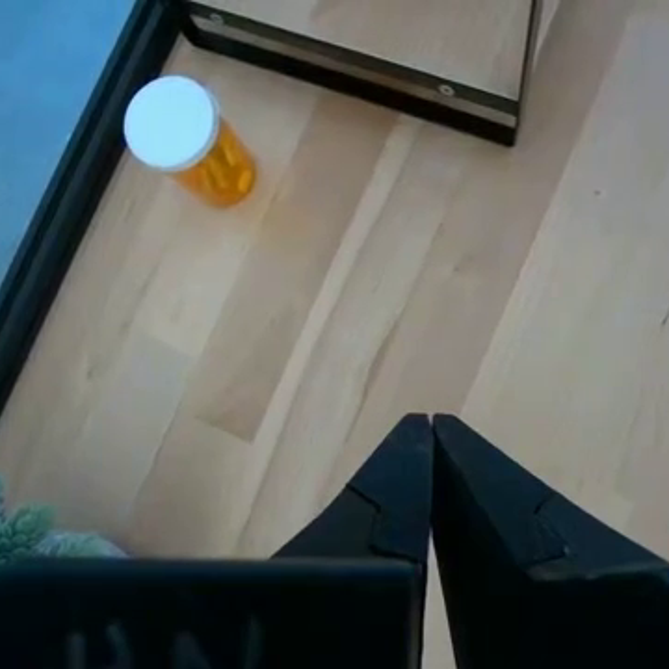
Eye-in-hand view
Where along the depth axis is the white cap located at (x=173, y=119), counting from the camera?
279 millimetres.
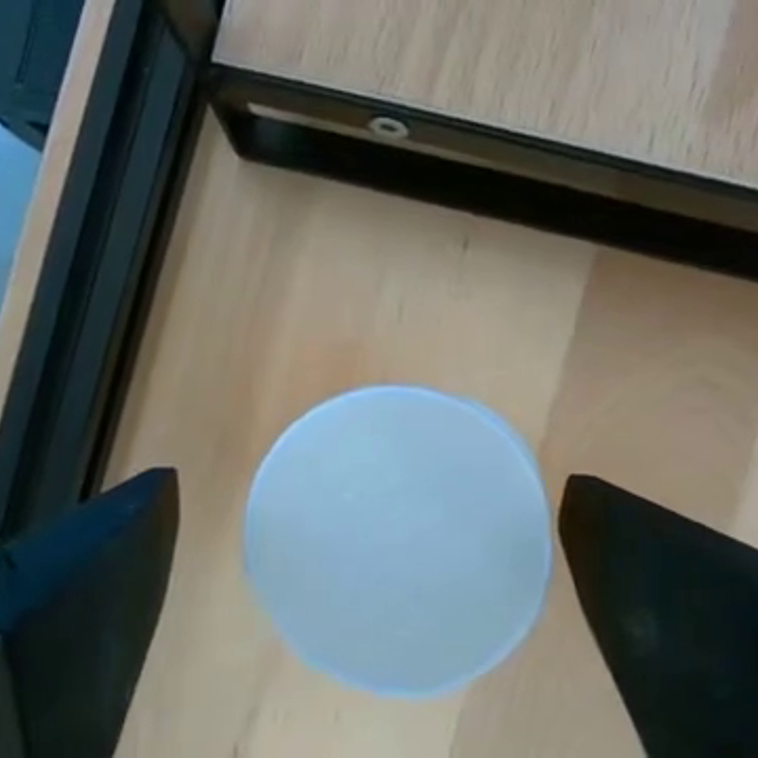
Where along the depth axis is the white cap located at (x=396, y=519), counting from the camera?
96 millimetres.
